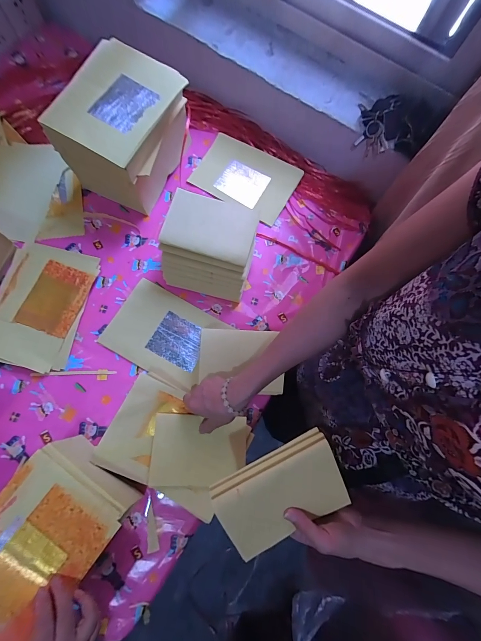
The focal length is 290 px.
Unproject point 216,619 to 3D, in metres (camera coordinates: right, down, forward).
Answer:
(-0.087, 1.111, 1.080)

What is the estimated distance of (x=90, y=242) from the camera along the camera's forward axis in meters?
0.638

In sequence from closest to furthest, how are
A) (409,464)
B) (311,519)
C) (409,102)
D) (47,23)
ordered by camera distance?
(409,464)
(311,519)
(409,102)
(47,23)

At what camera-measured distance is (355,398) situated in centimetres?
41.4

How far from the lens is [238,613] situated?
3.568ft

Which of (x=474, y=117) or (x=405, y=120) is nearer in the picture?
(x=474, y=117)

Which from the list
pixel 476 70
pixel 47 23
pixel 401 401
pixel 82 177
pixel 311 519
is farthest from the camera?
pixel 47 23

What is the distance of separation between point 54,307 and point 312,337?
0.509 metres

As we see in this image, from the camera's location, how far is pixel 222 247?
1.709 feet

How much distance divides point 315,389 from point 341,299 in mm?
222

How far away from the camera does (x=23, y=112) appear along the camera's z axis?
2.221 feet

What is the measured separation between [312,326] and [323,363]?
134 millimetres

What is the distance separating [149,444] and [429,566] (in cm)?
42.4

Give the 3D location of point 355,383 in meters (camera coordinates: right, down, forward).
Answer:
(0.167, 0.091, 0.423)

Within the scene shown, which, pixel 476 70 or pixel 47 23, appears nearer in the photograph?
pixel 476 70

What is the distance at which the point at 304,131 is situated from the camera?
0.655 metres

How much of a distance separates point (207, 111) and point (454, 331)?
77.5 cm

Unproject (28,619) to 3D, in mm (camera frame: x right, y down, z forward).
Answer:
(-255, 360, 350)

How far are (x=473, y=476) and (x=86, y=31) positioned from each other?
123.4cm

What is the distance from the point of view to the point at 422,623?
0.523m

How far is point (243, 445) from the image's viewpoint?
20.63 inches

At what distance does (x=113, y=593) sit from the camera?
1.560 ft
